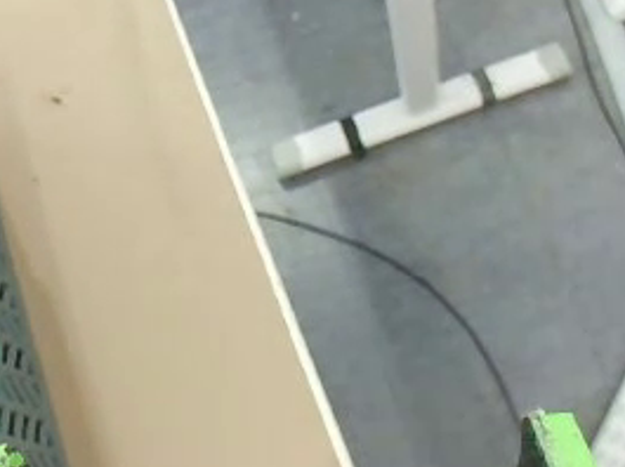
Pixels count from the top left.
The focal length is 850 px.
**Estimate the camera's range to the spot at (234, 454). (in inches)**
Roughly 13.9 inches.

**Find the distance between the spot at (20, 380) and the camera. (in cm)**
Roughly 35.1 centimetres.

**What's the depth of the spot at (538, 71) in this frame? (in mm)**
Roughly 1353 millimetres.

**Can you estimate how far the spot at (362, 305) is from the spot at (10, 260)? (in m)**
Roughly 0.931 metres.

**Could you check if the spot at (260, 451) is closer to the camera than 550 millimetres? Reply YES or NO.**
YES.

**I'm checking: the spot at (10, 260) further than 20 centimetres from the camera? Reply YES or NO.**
YES.

